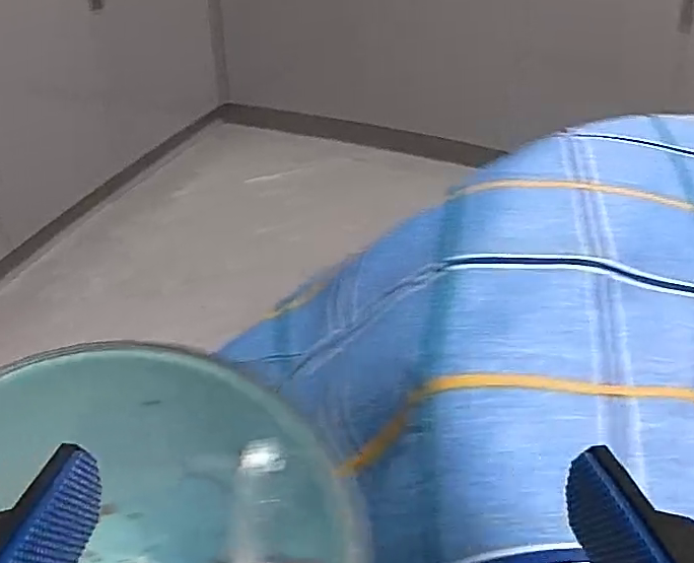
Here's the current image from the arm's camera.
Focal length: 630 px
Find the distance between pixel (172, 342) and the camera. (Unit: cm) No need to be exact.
Its depth is about 117 cm.
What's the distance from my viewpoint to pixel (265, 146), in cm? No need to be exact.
Roughly 178 cm.
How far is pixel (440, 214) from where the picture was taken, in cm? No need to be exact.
Estimated at 36 cm.
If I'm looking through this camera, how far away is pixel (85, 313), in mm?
1220 mm from the camera.
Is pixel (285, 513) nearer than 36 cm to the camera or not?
Yes
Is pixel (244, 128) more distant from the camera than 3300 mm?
No
